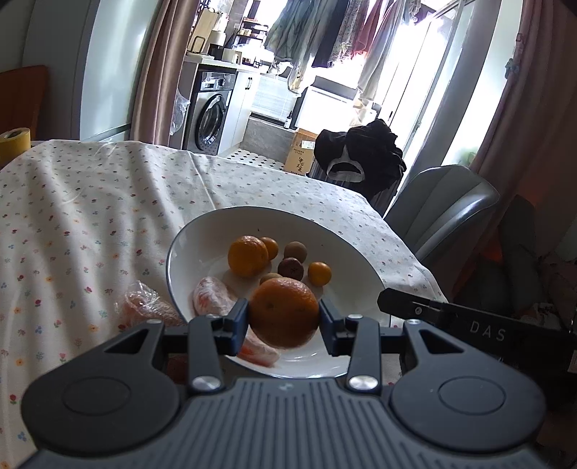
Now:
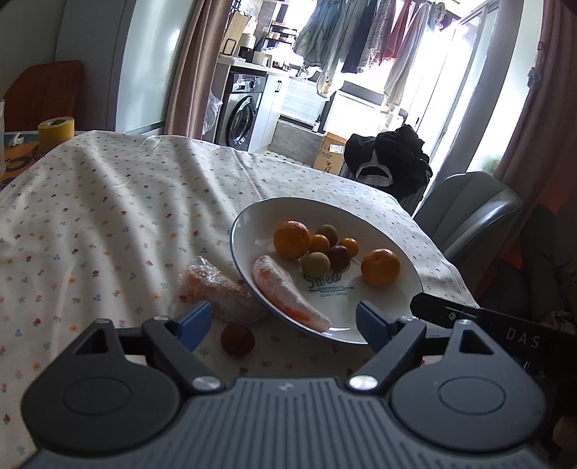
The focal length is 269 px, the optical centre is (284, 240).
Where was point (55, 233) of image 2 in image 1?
[4, 258]
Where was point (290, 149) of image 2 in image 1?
[262, 146]
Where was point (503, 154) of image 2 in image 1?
[480, 147]
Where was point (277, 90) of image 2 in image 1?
[247, 87]
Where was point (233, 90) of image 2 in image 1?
[202, 89]
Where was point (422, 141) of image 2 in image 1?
[395, 136]
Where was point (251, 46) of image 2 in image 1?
[221, 43]
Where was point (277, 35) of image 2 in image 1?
[248, 31]
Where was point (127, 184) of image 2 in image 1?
[75, 200]
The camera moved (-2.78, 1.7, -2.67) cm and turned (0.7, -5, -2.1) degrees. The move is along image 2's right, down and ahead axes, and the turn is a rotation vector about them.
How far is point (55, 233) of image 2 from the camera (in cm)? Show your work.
Match in image 1: (4, 258)
Lens distortion: too large to triangulate
Depth by eye ≈ 20.0 cm
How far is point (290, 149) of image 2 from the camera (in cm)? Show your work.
Match in image 1: (262, 146)
Lens distortion: small
Corrected for the turn = (262, 146) rotated by (-0.7, 5, 2.1) degrees = (289, 150)
Parallax in x = 289 − 290 = -1 px, too small to triangulate
Depth by eye ≈ 269.5 cm
